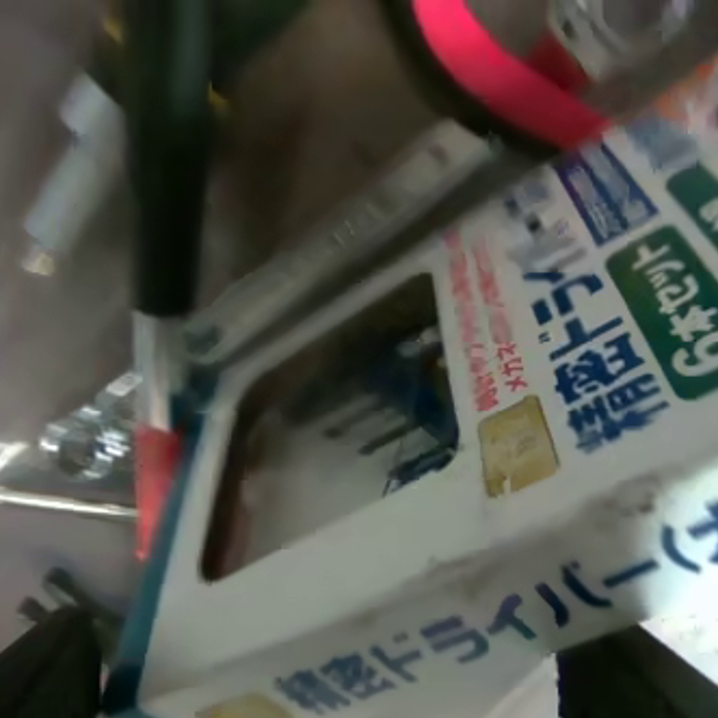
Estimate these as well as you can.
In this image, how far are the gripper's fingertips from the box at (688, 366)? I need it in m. 0.056m
